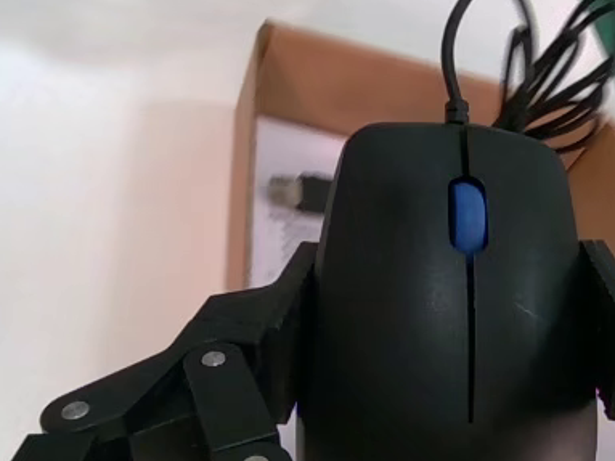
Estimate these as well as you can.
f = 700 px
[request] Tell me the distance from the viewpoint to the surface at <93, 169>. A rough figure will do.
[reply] About 0.29 m from the camera.
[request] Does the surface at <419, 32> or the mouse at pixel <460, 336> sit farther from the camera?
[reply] The surface at <419, 32> sits farther back.
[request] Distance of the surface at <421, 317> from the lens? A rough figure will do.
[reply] Roughly 0.13 m.
